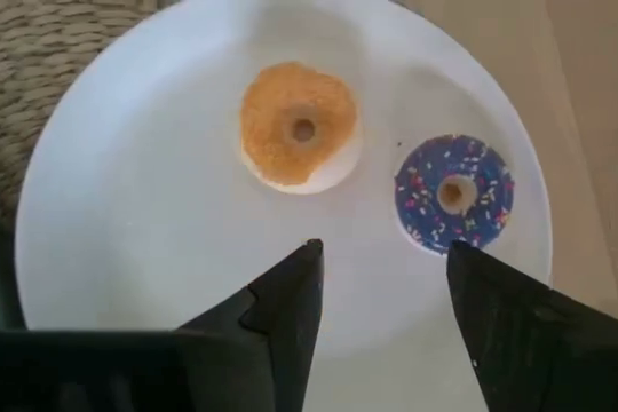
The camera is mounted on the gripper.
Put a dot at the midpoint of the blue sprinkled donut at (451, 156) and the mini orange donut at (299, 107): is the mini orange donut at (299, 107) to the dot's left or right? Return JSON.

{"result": "left"}

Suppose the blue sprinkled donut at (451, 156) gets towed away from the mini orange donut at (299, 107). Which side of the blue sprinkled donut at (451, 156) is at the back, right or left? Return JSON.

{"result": "left"}

